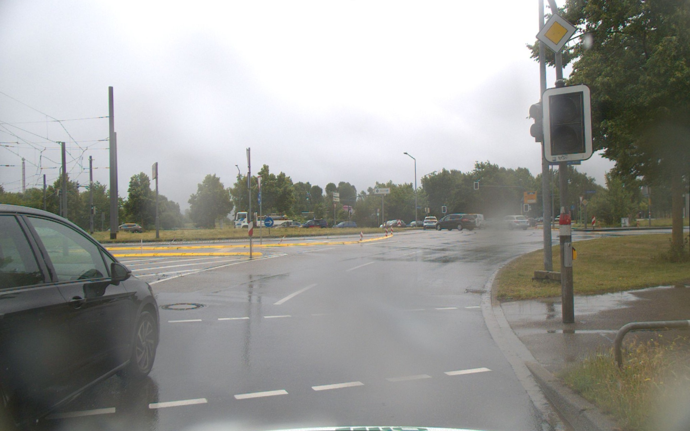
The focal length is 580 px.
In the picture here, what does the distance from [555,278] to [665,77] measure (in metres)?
6.31

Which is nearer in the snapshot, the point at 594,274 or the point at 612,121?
the point at 594,274

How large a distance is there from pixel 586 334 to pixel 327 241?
77.4 ft

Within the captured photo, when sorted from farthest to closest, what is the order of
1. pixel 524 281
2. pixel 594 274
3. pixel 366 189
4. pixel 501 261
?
pixel 366 189 → pixel 501 261 → pixel 594 274 → pixel 524 281

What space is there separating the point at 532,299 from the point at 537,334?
2957mm

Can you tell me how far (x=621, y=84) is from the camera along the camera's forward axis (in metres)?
17.3

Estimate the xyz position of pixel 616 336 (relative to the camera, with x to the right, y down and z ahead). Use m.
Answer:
(3.27, 1.46, 7.13)

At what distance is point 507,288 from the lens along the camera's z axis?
1129 cm

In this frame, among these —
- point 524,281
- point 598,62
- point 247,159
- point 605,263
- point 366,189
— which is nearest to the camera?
point 598,62

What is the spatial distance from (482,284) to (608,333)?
546cm

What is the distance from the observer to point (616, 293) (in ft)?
37.8

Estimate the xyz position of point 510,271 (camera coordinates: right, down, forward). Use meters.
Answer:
(3.95, 1.41, 14.31)

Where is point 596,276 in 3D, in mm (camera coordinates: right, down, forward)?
(5653, 1407, 13329)

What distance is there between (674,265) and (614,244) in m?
8.83

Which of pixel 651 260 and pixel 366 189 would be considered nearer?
pixel 651 260

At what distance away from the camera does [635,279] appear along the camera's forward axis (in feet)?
40.9

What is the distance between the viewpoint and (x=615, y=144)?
20.9 metres

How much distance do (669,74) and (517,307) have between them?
8.28 meters

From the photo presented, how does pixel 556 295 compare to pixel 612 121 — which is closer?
pixel 556 295

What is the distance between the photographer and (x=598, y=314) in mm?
8592

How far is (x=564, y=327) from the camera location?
7.93m

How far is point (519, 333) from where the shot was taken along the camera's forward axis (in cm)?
781

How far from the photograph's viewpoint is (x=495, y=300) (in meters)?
10.4
